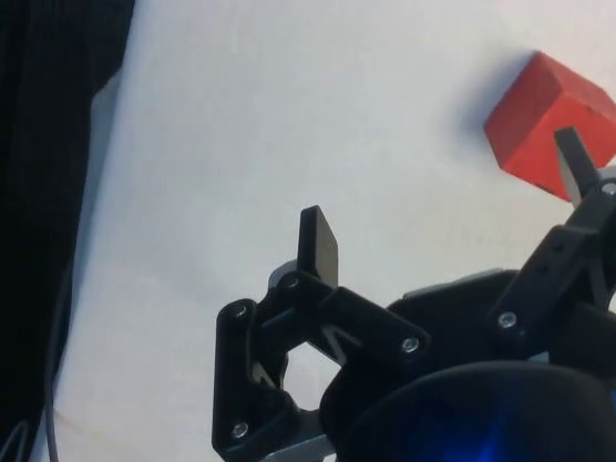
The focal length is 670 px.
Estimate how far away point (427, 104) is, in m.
0.38
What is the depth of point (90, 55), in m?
1.04
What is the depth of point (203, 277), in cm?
44.8
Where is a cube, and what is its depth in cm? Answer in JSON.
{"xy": [550, 111], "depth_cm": 33.1}
